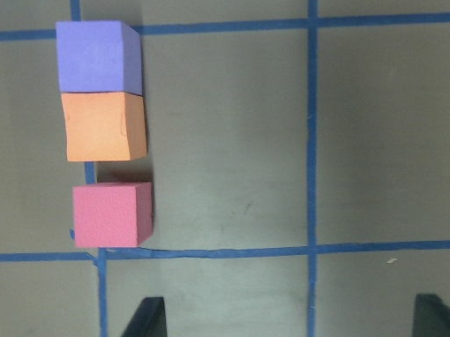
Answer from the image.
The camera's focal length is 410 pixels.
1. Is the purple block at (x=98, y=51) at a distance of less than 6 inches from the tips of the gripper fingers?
No
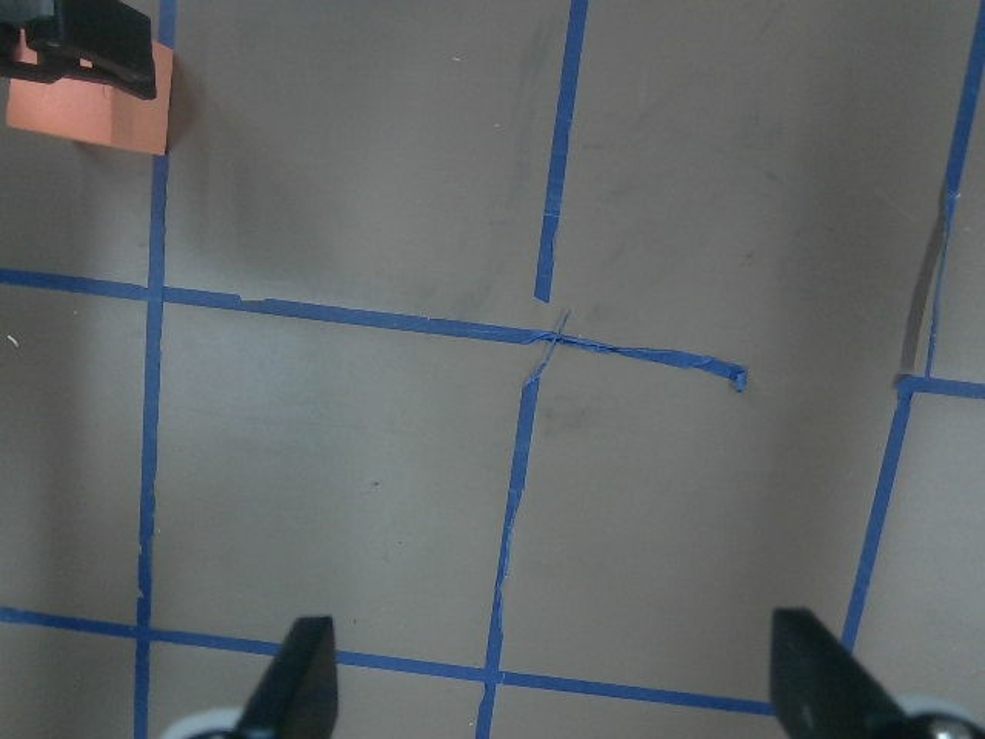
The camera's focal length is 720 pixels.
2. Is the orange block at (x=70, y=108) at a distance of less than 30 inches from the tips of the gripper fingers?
Yes
